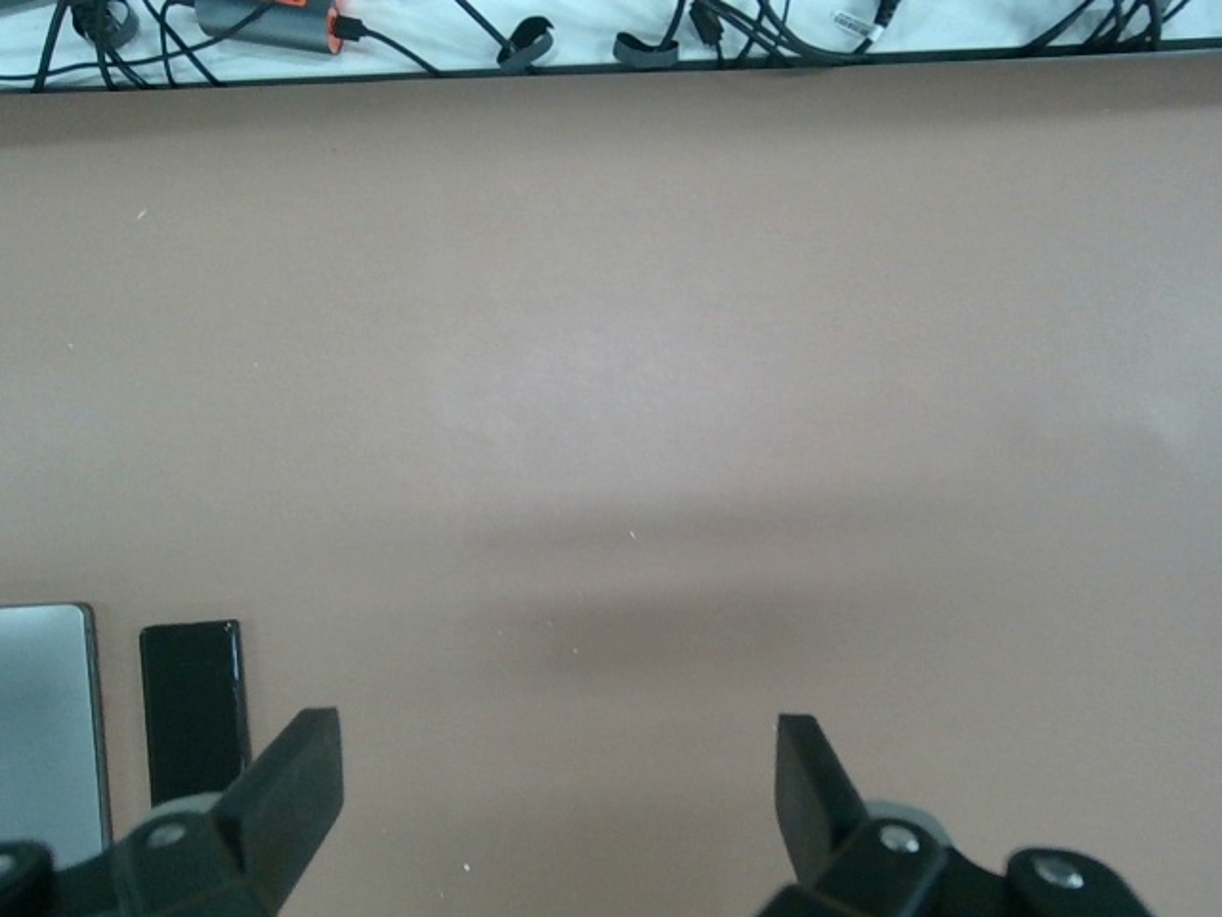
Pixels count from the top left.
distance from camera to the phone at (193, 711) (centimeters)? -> Around 54.9 cm.
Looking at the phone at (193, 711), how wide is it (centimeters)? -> Around 7.5 cm.
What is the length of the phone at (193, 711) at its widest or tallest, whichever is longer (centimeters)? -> Around 12.8 cm.
